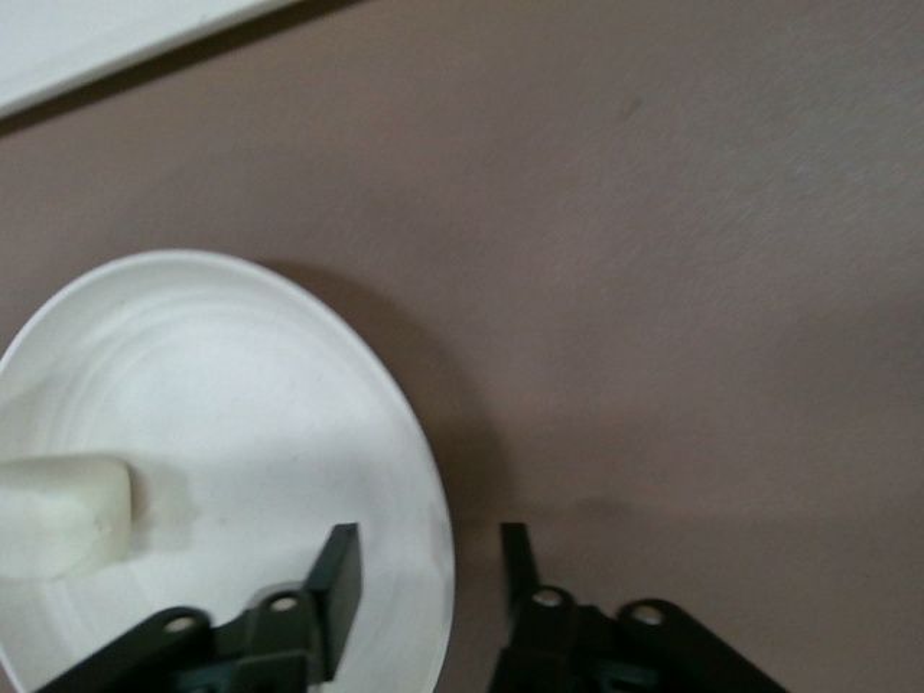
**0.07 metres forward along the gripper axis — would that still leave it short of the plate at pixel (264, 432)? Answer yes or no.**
no

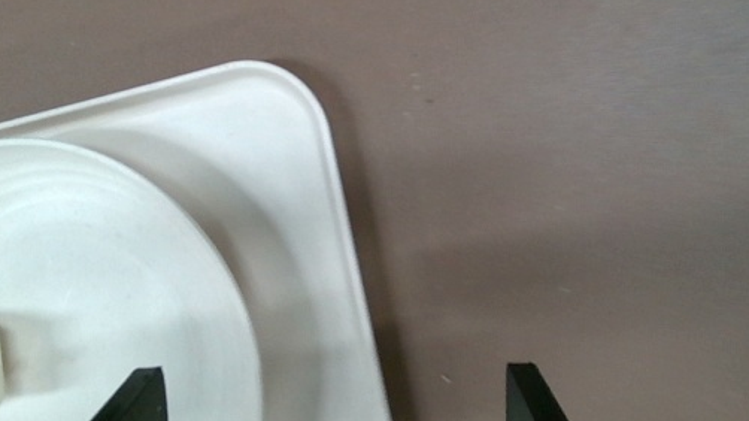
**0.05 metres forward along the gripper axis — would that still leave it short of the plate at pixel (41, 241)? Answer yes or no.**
yes

